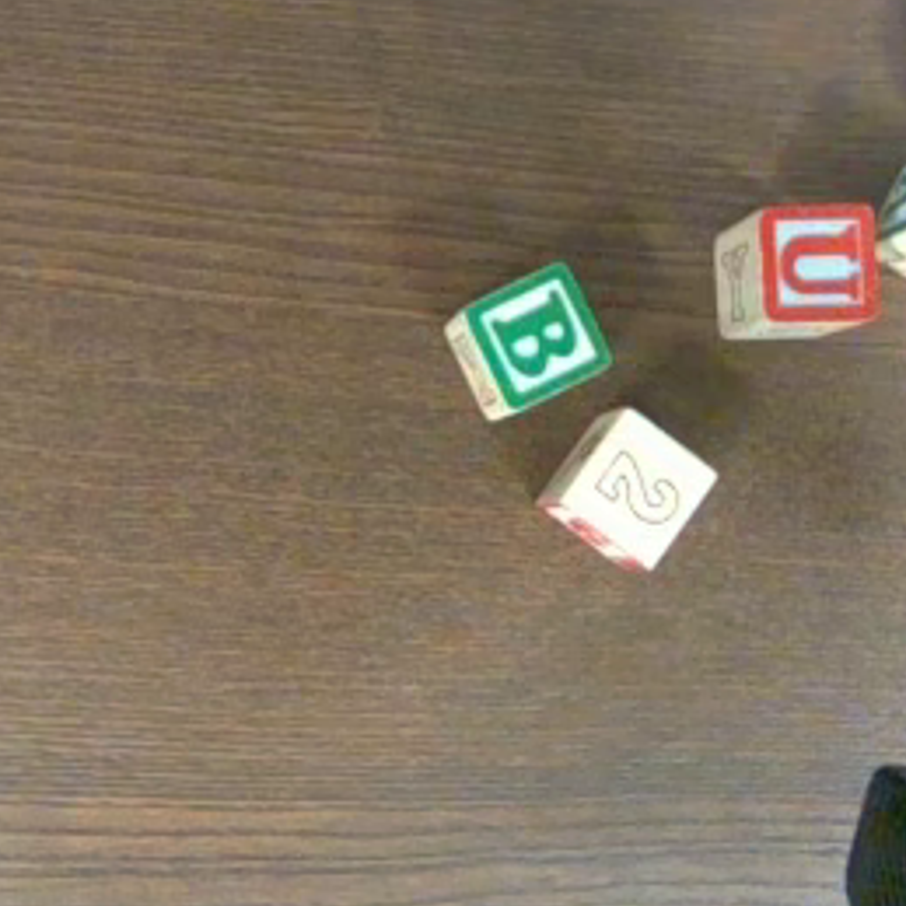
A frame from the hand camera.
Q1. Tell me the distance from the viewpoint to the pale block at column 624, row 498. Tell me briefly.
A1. Along the camera's viewing axis, the pale block at column 624, row 498 is 0.288 m out.

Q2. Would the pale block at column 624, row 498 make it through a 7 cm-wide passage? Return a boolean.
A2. true

